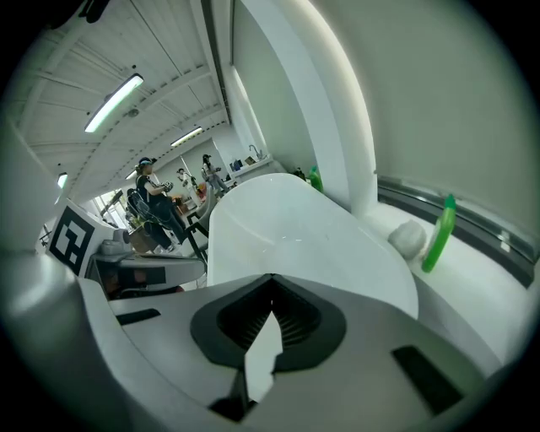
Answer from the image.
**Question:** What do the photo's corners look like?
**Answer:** Dark, from fisheye vignetting

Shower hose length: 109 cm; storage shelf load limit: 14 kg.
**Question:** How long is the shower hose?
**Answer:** The shower hose is 109 cm long.

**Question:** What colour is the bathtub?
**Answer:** The bathtub is white.

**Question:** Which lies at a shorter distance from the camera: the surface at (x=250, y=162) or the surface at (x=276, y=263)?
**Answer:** the surface at (x=276, y=263)

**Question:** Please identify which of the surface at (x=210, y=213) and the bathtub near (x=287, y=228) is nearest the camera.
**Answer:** the surface at (x=210, y=213)

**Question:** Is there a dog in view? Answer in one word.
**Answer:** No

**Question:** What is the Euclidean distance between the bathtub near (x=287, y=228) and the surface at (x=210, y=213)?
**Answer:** 587 millimetres

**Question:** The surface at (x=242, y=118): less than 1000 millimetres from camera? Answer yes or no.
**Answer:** no

